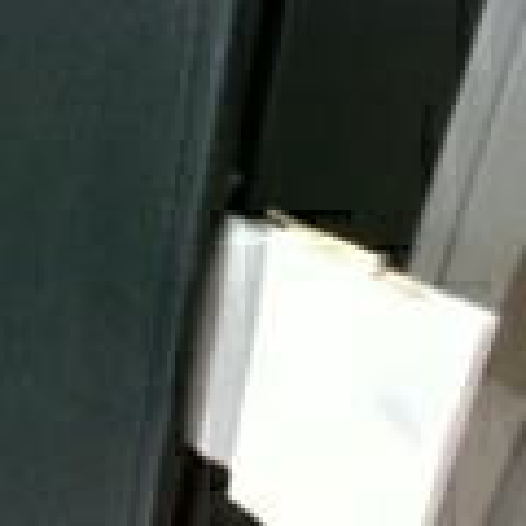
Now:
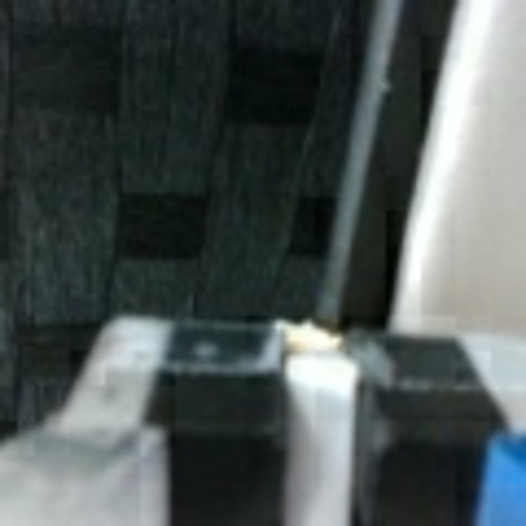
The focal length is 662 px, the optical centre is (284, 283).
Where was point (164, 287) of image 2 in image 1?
out of view
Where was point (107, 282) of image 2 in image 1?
out of view
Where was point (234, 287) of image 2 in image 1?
out of view
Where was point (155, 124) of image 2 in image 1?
out of view
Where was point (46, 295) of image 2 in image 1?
out of view
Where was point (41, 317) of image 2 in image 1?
out of view
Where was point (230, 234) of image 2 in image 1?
out of view
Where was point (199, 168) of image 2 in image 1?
out of view
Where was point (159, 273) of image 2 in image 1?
out of view
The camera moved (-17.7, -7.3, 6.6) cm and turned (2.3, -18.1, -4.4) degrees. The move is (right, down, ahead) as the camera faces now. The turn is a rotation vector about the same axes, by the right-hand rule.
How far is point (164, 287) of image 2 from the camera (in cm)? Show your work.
In image 1: out of view, so can't triangulate
Estimated depth ~ 28.3 cm
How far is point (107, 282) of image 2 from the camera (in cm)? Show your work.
In image 1: out of view, so can't triangulate
Estimated depth ~ 27.5 cm
